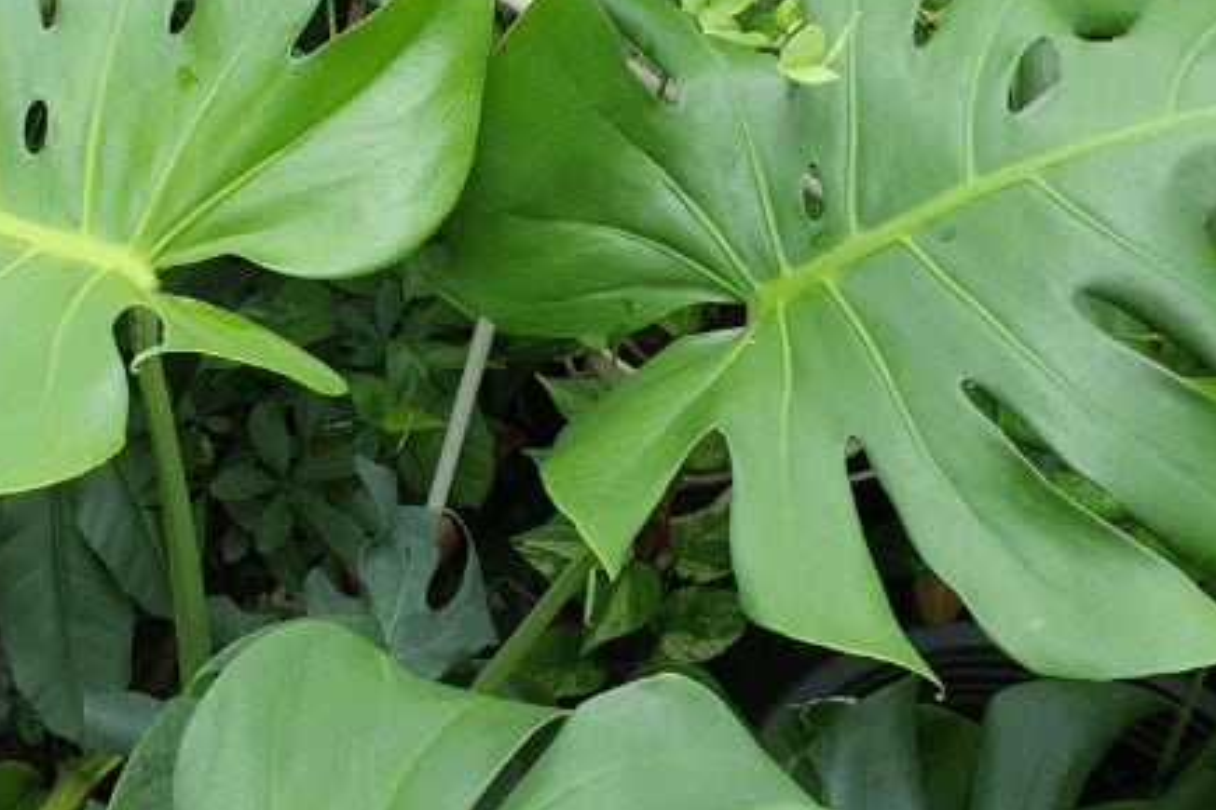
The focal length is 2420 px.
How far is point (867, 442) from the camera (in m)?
0.85
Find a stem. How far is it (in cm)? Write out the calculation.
Location: (174, 506)
Edge pixels: (143, 317), (197, 677)
Apparent span = √((197 - 143)² + (677 - 317)²) = 364 px
Actual span ≈ 14.9 cm
Distance = focal length × actual span / apparent span = 2420 × 14.9 / 364 = 99.1 cm
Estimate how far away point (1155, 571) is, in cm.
79.2
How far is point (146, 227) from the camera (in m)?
0.90
